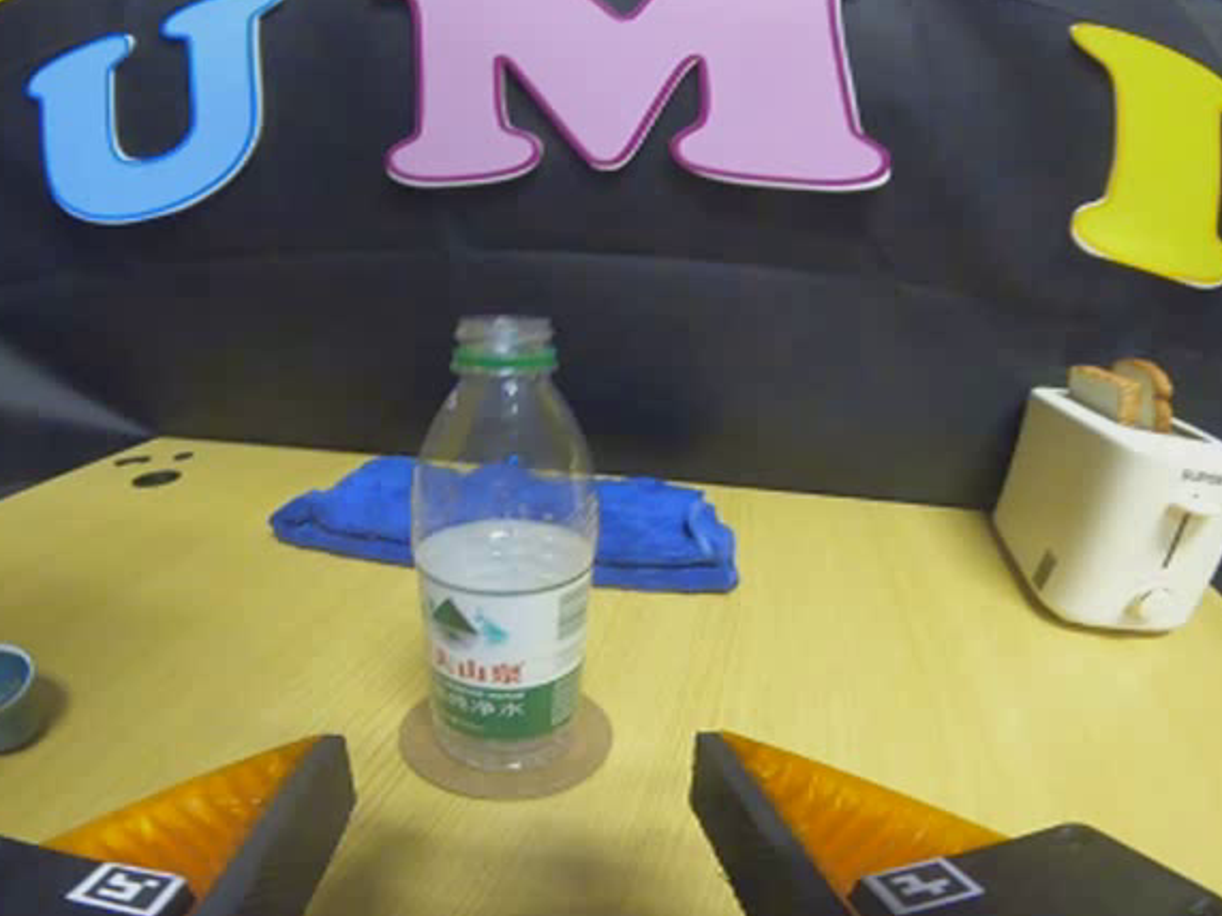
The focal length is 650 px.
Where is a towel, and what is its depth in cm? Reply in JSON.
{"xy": [664, 546], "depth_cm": 43.7}
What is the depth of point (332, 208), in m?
0.47
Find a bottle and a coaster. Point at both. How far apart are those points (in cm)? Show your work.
Bottle: at (503, 471), depth ≈ 20.1 cm
Coaster: at (551, 771), depth ≈ 26.1 cm
Difference across the image ≈ 13.8 cm
Depth difference = 26.1 − 20.1 = 6.0 cm
Total distance = √(difference across the image² + depth difference²) = √(13.8² + 6.0²) = 15.0 cm
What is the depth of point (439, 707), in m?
0.25
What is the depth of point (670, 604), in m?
0.39
